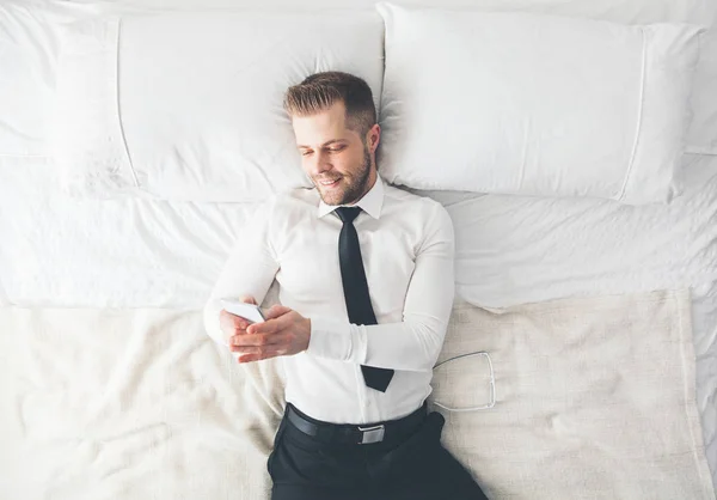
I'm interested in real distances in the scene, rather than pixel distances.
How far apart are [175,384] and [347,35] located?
108cm

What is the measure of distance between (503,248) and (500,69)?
50cm

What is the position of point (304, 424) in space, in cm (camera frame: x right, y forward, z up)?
(-14, 170, -46)

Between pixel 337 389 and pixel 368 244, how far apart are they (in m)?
0.39

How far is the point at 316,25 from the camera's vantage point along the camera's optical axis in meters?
1.75

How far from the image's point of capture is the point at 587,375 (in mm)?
1860

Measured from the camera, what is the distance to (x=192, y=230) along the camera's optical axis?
1880mm

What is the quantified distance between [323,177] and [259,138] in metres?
0.22

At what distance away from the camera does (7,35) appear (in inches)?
73.5

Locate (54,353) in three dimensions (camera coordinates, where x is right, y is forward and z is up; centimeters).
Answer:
(-86, 183, -29)

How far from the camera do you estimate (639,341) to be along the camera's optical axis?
1.89 metres

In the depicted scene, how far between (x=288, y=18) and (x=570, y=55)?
763 mm

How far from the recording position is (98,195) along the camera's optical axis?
5.95 feet

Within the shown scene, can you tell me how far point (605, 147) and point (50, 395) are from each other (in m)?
1.67

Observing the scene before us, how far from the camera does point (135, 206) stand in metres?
1.89

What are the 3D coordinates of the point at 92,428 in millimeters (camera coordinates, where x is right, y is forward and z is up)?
(-738, 1797, -496)

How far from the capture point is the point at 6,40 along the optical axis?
1.86 m

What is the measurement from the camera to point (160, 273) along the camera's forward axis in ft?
6.13
